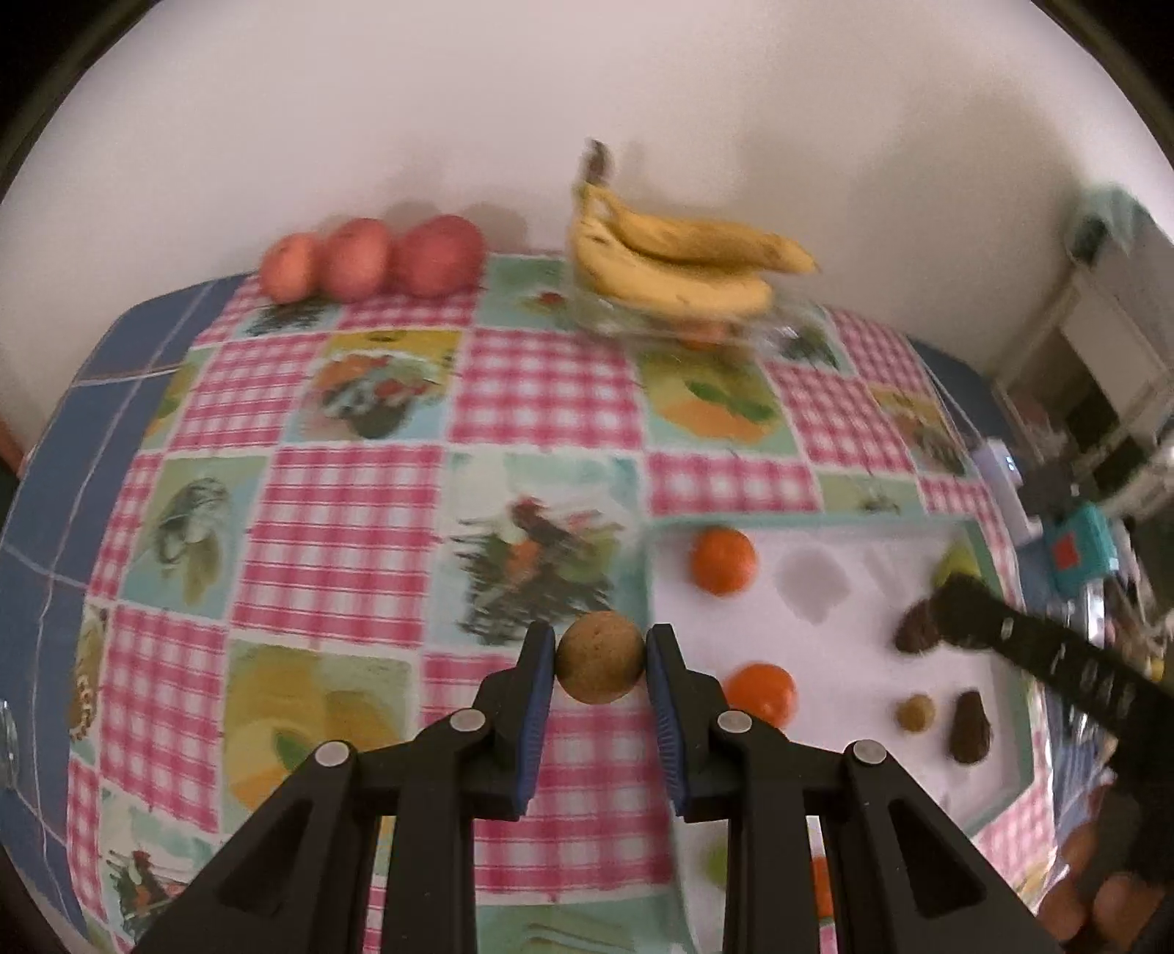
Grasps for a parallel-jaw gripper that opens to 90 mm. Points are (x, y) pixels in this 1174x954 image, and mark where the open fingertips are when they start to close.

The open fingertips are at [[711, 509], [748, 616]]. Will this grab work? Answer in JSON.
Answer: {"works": true}

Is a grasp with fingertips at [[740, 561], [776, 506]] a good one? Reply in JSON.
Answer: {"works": false, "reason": "finger_hits_object"}

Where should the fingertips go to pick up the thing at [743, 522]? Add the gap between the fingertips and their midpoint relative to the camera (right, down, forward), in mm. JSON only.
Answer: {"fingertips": [[756, 511], [770, 553]], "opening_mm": 28, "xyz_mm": [102, 10, 259]}

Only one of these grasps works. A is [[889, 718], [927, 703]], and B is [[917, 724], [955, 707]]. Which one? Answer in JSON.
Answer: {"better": "A", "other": "finger_hits_object"}

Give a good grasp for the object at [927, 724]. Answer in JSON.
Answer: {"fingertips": [[889, 751], [928, 683]]}

